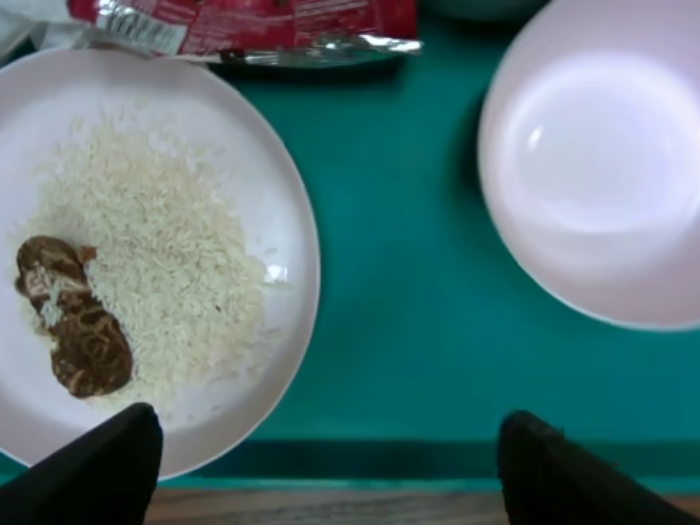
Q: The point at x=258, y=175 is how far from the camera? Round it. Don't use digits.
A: eight inches
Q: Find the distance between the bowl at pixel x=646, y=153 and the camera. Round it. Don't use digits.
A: eight inches
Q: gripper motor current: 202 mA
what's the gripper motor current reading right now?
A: 202 mA
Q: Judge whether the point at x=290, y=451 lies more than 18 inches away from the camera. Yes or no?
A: no
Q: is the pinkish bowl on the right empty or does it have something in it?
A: it's empty
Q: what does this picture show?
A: a top-down view from a gripper of a white plate with rice and a brown patterned lump on it, next to a pale pink bowl on a green surface.
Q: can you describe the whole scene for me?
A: a white plate on the left holds a pile of white rice grains with a brown, lumpy patterned item on one side. a pale pink bowl is on the right, and a red and silver packet lies along the top, all on a green surface with a strip of wood grain along the bottom. two dark gripper fingers poke in from the bottom edge.
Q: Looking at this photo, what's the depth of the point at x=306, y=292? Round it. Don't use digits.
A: eight inches
